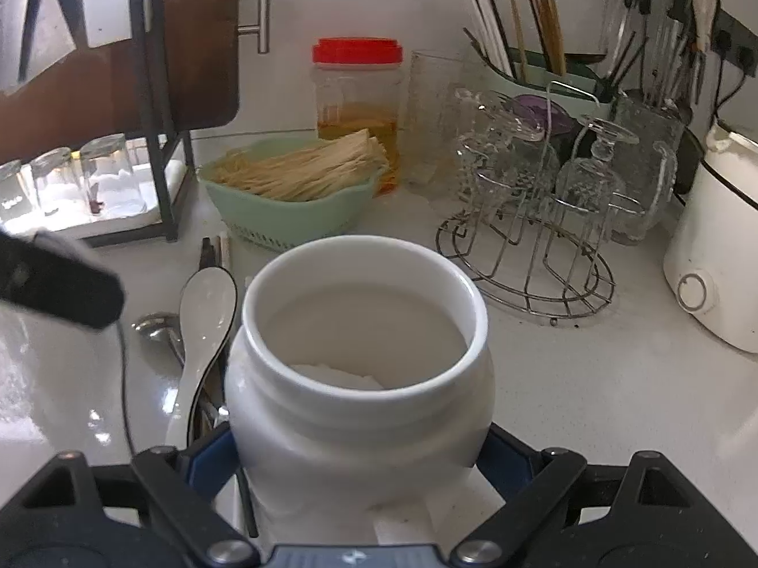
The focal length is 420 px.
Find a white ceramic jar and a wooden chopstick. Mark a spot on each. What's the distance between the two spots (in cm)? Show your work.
White ceramic jar: at (363, 460), depth: about 8.7 cm
Wooden chopstick: at (519, 35), depth: about 36.1 cm
Difference across the image: about 39.9 cm
Depth difference = 36.1 - 8.7 = 27.4 cm
Straight-line distance = sqrt(difference across the image^2 + depth difference^2) = sqrt(39.9^2 + 27.4^2) = 48.4 cm
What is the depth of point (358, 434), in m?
0.086
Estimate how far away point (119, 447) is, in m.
0.205
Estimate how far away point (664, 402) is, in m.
0.240
